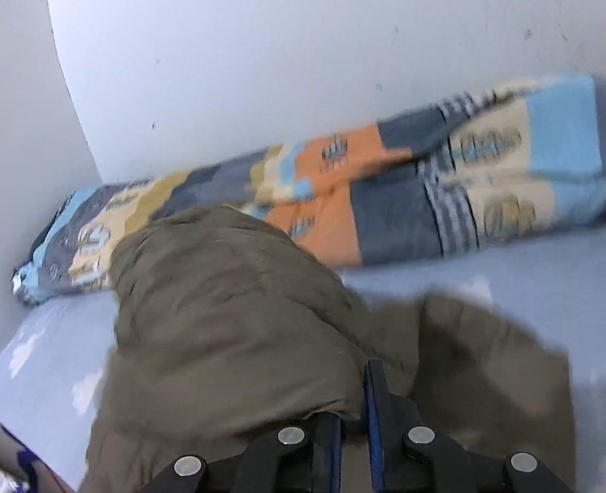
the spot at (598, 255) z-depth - 381 mm
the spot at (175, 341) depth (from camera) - 123 mm
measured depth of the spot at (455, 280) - 446 mm
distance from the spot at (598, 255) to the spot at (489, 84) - 570 mm
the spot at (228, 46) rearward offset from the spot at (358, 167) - 247 mm
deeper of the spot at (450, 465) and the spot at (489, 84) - the spot at (489, 84)
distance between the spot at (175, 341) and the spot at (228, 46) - 952 mm
